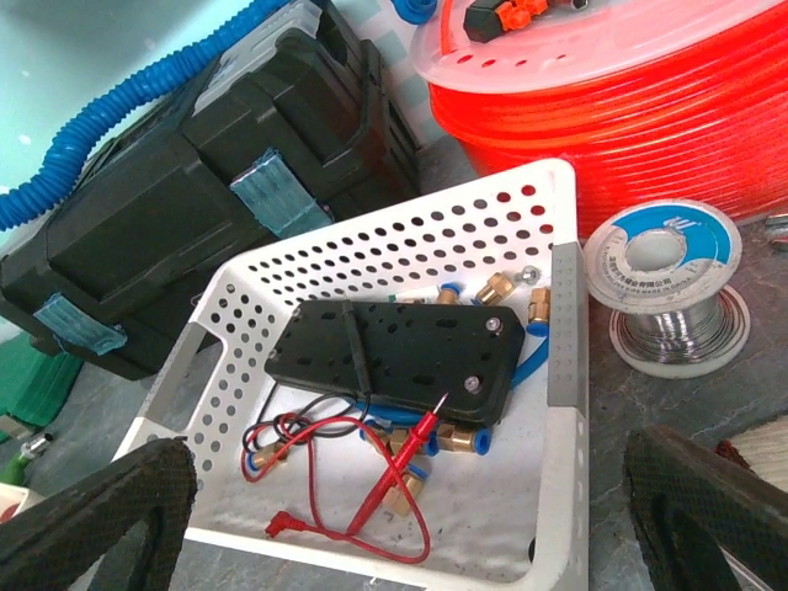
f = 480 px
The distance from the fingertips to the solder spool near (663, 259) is 17.3 cm.
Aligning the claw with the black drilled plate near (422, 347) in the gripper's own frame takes 1.6 cm to the right and 9.2 cm down.
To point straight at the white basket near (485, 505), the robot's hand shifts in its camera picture down.
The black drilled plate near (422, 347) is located 20.4 cm from the end effector's fingertips.
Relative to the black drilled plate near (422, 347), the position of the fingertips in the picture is lower.
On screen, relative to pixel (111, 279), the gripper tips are lower.
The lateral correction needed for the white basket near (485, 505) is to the right.
